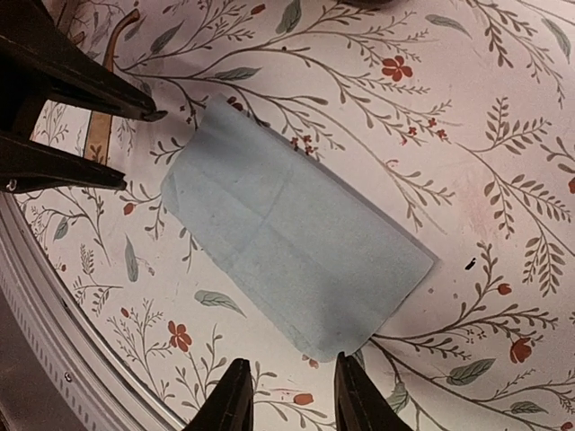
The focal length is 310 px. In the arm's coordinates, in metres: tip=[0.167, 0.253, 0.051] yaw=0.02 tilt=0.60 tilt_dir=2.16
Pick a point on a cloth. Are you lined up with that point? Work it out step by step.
Cloth: pixel (296, 242)
Where the gripper would land, going straight down: (324, 332)
Error right in the image ≈ -0.013 m
Error up in the image ≈ 0.041 m
Image right, in the arm's axes = (cos(yaw), sin(yaw)) = (cos(0.02), sin(0.02)) = (1.000, 0.020)
Image up, in the arm's axes = (-sin(yaw), cos(yaw)) = (-0.020, 1.000)
Move = error right * image right + error up * image up = -0.013 * (1.000, 0.020) + 0.041 * (-0.020, 1.000) = (-0.014, 0.041) m
Goal = tip + move = (0.167, 0.253) + (-0.014, 0.041) = (0.153, 0.294) m
Length of the move = sqrt((-0.014)^2 + 0.041^2) = 0.043 m
Lined up (within 0.02 m)? 0.043 >= 0.02, so no
